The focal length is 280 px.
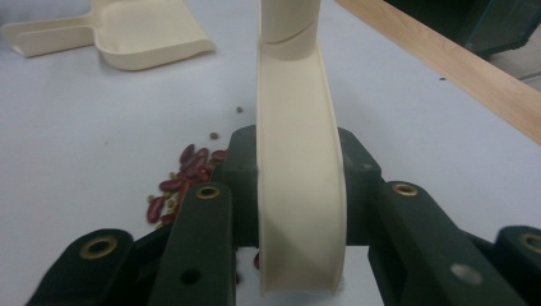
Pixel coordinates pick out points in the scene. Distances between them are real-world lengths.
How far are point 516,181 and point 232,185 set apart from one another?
19.6cm

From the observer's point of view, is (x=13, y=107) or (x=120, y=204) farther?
(x=13, y=107)

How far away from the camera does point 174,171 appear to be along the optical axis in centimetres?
18.0

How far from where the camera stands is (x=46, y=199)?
16.6cm

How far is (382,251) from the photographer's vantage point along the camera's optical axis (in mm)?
72

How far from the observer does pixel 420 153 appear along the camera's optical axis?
192mm

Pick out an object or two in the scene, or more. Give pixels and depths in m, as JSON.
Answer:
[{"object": "dustpan", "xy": [140, 28], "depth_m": 0.306}]

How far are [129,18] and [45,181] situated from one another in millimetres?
230

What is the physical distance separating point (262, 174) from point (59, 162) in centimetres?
17.5

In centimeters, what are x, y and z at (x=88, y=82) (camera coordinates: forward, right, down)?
(24.5, -16.1, -6.3)

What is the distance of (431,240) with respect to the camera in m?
0.056

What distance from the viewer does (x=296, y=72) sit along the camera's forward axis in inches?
3.76

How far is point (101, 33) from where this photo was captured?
0.288 m

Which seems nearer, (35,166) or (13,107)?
(35,166)

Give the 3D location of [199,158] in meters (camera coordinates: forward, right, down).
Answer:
(0.185, -0.047, 0.004)

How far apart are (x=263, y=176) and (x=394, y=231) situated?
3.6 centimetres

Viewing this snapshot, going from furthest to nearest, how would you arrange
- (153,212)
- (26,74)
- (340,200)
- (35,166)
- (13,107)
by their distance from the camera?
(26,74) → (13,107) → (35,166) → (153,212) → (340,200)

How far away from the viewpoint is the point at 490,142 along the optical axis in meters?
0.200
